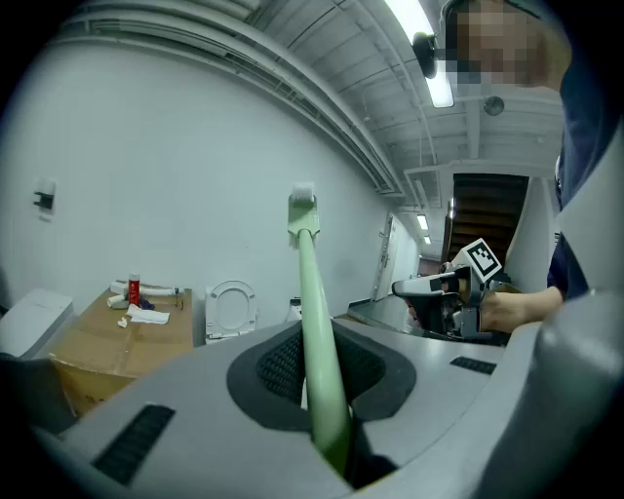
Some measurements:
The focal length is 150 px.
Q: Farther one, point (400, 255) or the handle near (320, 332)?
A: point (400, 255)
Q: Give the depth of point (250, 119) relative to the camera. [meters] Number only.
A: 0.948
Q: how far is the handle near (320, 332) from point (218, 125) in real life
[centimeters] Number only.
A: 142.1
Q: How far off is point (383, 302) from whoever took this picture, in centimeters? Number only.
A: 302.1
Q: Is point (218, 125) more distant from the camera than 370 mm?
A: yes
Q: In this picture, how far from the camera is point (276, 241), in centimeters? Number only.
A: 132.0
